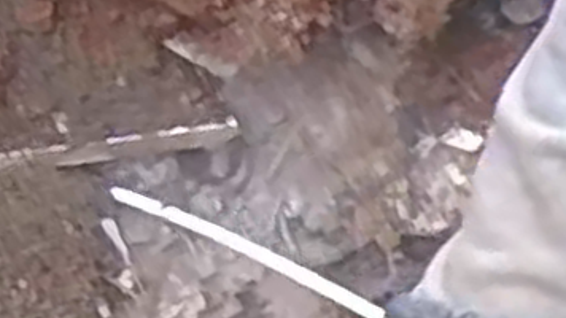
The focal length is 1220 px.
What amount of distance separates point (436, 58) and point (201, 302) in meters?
0.133

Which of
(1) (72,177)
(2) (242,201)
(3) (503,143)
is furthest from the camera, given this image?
(2) (242,201)

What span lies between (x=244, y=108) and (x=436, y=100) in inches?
2.97

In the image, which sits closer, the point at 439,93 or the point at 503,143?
the point at 503,143

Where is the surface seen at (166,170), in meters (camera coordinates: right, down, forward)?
(-0.044, 0.005, 0.461)

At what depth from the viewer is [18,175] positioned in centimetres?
42.9

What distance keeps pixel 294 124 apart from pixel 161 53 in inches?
2.72

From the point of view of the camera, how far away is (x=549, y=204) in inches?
13.78

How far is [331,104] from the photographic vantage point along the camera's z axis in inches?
19.19

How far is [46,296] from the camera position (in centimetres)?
42.6

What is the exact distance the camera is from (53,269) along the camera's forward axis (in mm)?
429

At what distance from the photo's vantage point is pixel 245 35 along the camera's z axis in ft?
1.461

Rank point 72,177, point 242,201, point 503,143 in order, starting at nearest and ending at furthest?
1. point 503,143
2. point 72,177
3. point 242,201

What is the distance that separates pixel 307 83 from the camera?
493mm

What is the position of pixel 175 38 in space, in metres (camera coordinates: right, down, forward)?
(-0.040, -0.044, 0.451)

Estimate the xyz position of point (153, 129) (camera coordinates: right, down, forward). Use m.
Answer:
(-0.048, -0.011, 0.448)

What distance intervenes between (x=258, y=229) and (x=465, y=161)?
0.286 feet

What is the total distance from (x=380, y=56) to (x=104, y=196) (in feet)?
0.410

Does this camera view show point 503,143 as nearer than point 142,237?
Yes

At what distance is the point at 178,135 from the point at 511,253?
0.471ft

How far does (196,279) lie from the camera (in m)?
0.479

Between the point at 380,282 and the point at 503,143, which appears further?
the point at 380,282

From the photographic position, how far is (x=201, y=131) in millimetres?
456
